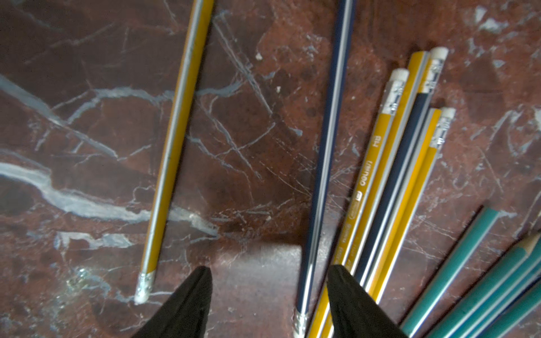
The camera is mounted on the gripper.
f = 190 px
Please report the distance between the lens and the navy pencil seen at (324, 164).
0.096 metres.
Depth to the yellow pencils seen at (367, 173), please.
0.096 metres.
What's the depth to point (412, 227)?
0.112 metres.
camera to point (458, 184) longer than camera to point (60, 140)?
Yep.
Measure how far the yellow pencils seen at (367, 173) and the navy pencil seen at (324, 164) are from each other.
0.022 metres.
What's the as-the-crow-flies distance from point (60, 140) to point (486, 123)?
0.213 metres.
What's the distance from my viewpoint to point (415, 253)?
0.117 metres.
Camera distance of point (389, 166)?
0.096 metres.
